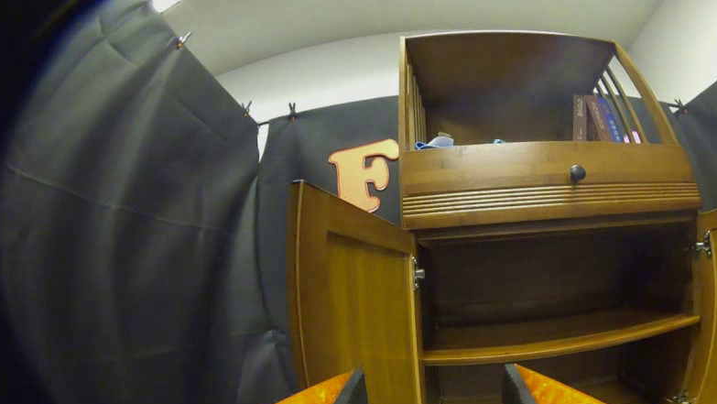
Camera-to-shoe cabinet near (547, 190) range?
Approx. 38.0 centimetres.
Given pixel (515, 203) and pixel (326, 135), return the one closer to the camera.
Pixel (515, 203).
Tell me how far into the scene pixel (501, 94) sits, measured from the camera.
Approx. 86.5 centimetres.
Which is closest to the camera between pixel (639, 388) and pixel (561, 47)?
Pixel (639, 388).
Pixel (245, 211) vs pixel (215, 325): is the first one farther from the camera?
Yes.
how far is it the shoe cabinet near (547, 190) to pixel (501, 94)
Approx. 66.0 centimetres.
